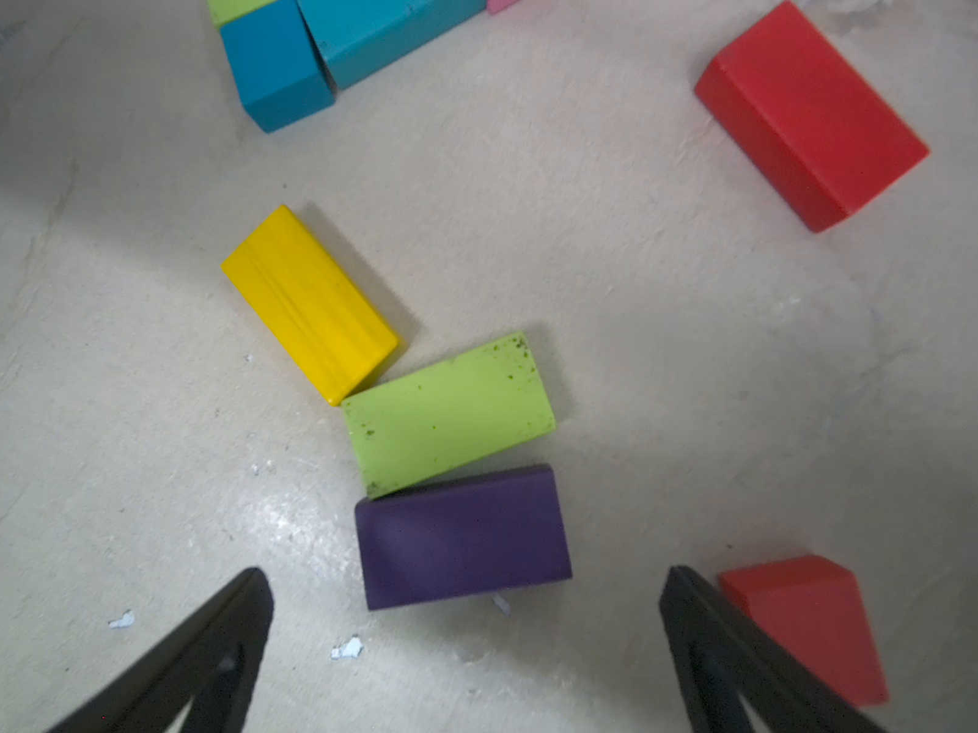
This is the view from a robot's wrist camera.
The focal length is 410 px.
The yellow block at x=312, y=306 lies at a distance from the small red block at x=793, y=102 of about 16 centimetres.
The real width of the lime green block at x=470, y=405 is roughly 3 centimetres.
For the yellow block at x=312, y=306, the width is 3 centimetres.
The true length of the small red block at x=793, y=102, not its pixel size, is 6 centimetres.
End to end, the lime green block at x=470, y=405 spans about 6 centimetres.
